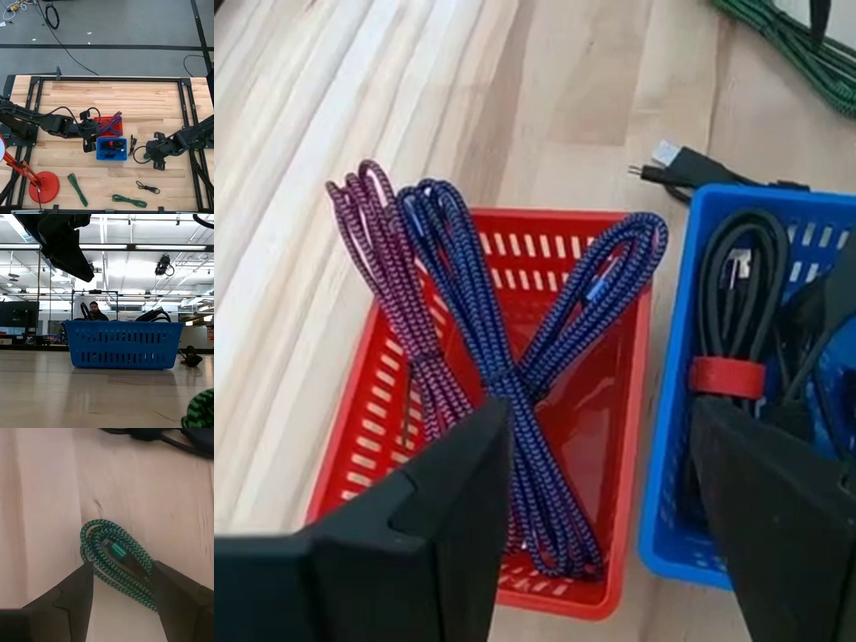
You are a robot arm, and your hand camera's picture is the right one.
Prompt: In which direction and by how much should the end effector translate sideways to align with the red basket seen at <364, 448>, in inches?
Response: 3 inches to the left.

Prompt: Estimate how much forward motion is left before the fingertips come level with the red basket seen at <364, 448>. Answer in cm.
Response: 10 centimeters.

